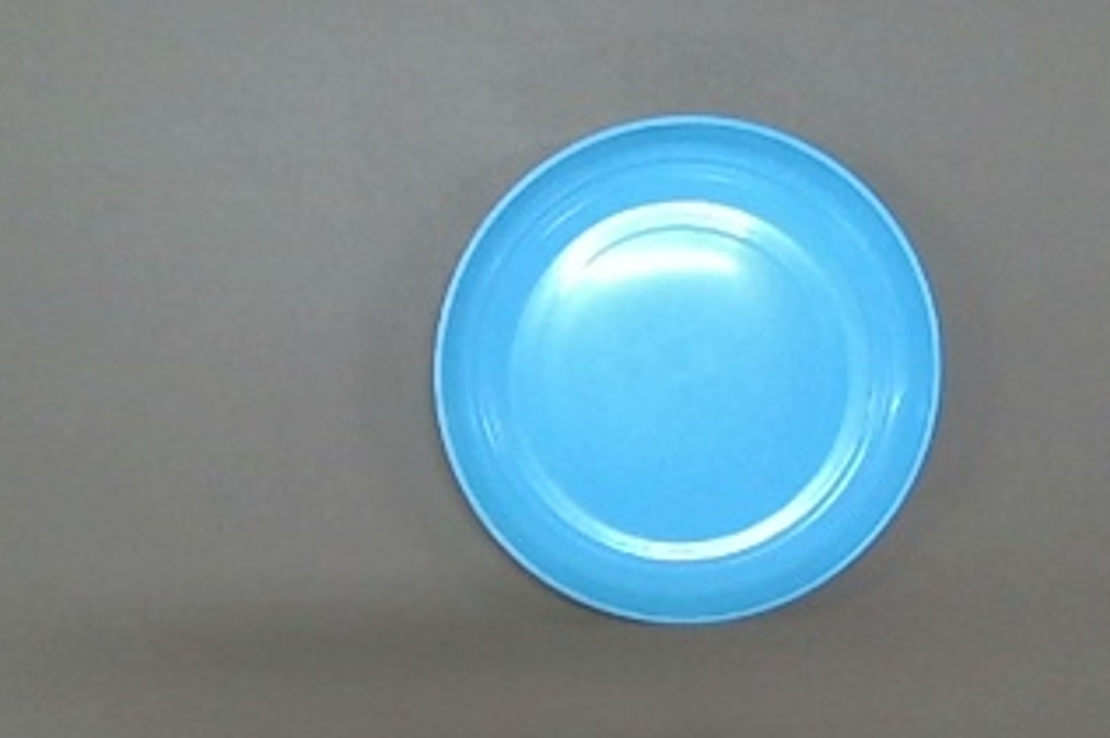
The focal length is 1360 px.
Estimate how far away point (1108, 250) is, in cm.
55.4
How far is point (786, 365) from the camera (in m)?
0.546
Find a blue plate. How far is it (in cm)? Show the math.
Location: (691, 355)
Edges: (507, 549), (866, 190)
Apparent span = √((866 - 507)² + (549 - 190)²) = 508 px
Real span ≈ 19.8 cm
Distance from the camera = focal length · real span / apparent span = 1360 · 19.8 / 508 = 53.0 cm
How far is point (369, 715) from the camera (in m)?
0.565
